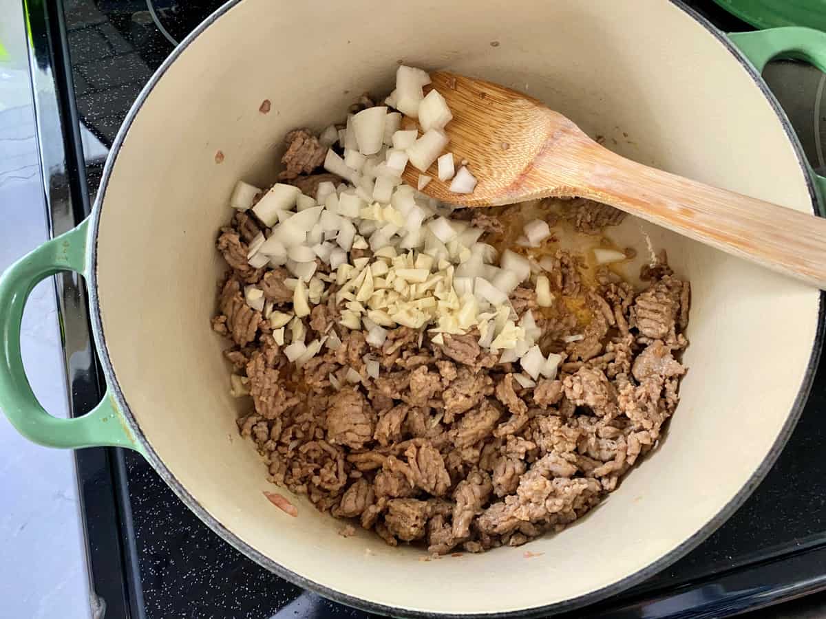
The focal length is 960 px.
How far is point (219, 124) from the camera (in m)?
0.38
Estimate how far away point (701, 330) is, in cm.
40.1
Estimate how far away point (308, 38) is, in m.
0.39
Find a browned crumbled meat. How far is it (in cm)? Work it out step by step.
Pixel: (457, 393)
Opposite edges: (235, 383), (678, 399)
Span in the image = sqrt((678 - 235)^2 + (399 - 383)^2) = 443 px
Real span ≈ 18.5 cm
Depth = focal length * real span / span in the image = 960 * 18.5 / 443 = 40.1 cm
